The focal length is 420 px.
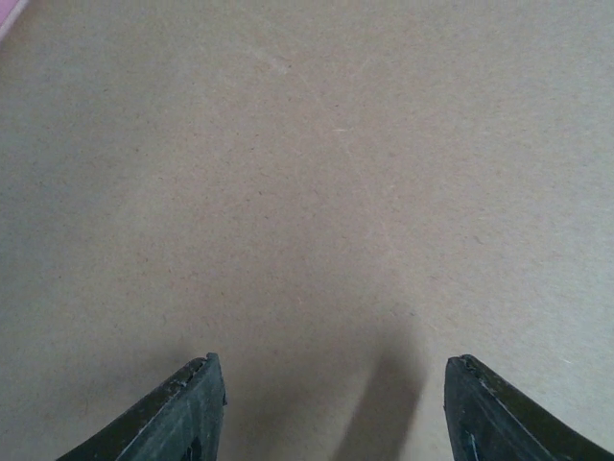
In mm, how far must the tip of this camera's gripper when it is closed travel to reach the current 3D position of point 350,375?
17

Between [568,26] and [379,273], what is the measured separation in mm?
104

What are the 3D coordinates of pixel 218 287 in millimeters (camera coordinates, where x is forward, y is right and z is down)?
(112, -24, 15)

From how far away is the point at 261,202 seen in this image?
4.57 inches

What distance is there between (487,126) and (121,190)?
0.109 meters

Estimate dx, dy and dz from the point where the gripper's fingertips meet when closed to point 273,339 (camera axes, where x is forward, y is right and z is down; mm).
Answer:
(16, -15, -5)

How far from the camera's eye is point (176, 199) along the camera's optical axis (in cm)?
11.5

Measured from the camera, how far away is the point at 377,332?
4.45 inches

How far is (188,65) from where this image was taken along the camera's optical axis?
0.121 m

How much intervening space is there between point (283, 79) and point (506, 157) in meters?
0.071

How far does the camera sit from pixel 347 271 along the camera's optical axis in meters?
0.116

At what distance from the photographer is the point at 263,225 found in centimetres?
11.5

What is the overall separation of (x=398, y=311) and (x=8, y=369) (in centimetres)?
10.2

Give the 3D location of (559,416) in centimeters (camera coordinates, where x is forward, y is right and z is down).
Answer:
(11.3, 7.1, 5.2)

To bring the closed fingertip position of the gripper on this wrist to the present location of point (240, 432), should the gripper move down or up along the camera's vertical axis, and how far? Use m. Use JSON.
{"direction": "down", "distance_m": 0.018}

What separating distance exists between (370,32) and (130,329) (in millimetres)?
110

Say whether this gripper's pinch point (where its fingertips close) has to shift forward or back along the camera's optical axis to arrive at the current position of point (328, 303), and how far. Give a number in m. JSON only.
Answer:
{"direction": "forward", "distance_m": 0.018}

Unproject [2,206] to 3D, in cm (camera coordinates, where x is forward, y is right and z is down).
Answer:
(11.3, -8.1, -0.7)

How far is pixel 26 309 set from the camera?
4.31 inches

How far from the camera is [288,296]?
0.113 metres

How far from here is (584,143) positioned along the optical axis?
0.412 feet
